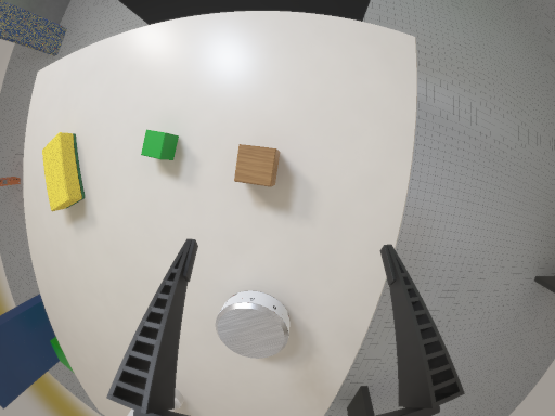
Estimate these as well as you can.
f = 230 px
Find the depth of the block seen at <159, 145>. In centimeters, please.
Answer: About 21.0 cm
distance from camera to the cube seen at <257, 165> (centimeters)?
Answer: About 19.7 cm
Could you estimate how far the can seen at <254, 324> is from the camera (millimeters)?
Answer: About 223 mm
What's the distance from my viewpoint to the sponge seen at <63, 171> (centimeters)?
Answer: About 22.6 cm
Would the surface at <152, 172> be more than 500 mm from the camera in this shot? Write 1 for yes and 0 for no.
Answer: 0
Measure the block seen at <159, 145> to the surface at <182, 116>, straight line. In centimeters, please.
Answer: About 4.7 cm
